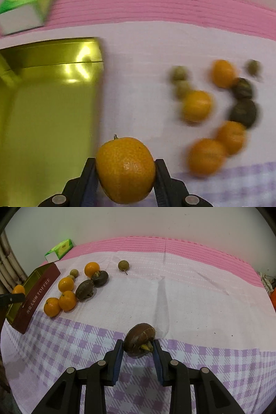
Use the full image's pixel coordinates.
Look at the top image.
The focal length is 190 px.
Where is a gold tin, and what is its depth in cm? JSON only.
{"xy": [25, 127], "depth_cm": 22.2}
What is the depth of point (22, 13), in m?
0.27
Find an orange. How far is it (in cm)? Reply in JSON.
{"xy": [125, 169], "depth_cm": 10.0}
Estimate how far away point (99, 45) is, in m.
0.22
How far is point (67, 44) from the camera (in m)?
0.22
